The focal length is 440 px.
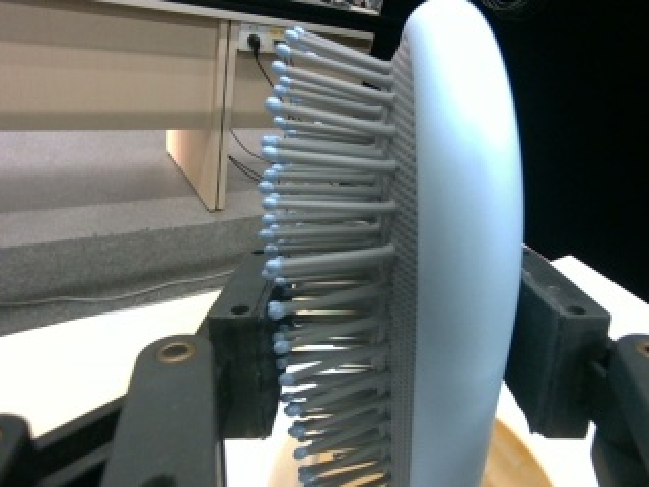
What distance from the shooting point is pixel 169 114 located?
145.5 cm

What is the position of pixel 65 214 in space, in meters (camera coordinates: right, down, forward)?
(-0.872, -0.100, 1.534)

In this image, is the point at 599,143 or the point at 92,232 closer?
the point at 599,143

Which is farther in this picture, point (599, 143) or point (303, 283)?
point (599, 143)

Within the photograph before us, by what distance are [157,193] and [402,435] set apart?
71.49 inches

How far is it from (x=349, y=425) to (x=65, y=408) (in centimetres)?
24.2

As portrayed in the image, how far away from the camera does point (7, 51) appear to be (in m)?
1.155

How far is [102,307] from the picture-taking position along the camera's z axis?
4.023 ft

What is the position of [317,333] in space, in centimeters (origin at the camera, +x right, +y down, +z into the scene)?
(-0.1, 1.7, 8.4)

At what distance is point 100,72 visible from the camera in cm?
128.8

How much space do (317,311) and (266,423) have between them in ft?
0.075

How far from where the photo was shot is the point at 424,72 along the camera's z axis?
0.070 metres

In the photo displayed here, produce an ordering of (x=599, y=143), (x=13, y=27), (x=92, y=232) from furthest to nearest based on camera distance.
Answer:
1. (x=92, y=232)
2. (x=13, y=27)
3. (x=599, y=143)

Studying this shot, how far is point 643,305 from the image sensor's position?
441 millimetres

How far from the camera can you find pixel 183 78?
141.3 centimetres

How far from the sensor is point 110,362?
29.4cm

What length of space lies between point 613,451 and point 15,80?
1.490 meters

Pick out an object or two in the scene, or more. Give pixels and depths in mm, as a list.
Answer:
- hairbrush (449, 203): 66 mm
